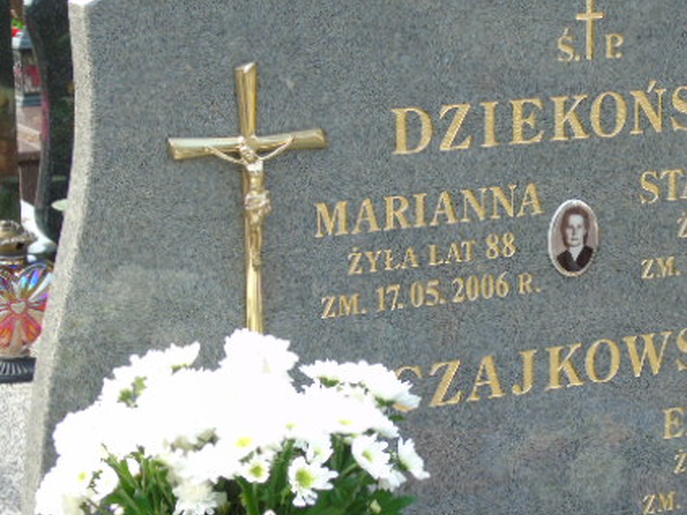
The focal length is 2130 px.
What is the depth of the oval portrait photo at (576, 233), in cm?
285.8
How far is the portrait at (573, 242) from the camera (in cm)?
285.8
